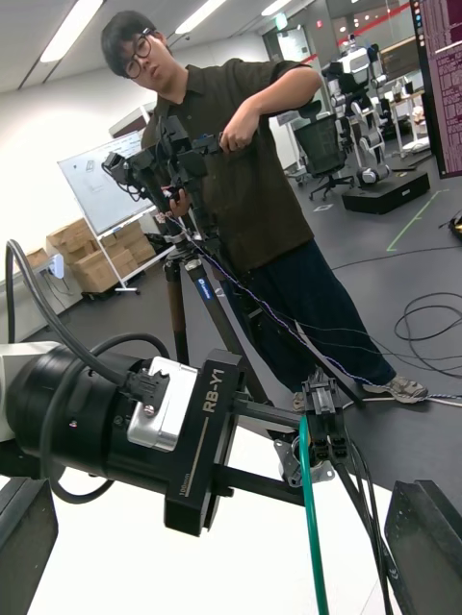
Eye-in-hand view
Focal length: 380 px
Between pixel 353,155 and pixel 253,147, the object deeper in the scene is pixel 353,155.
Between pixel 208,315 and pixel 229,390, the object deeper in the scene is pixel 208,315.
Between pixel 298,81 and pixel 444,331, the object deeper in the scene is pixel 444,331.
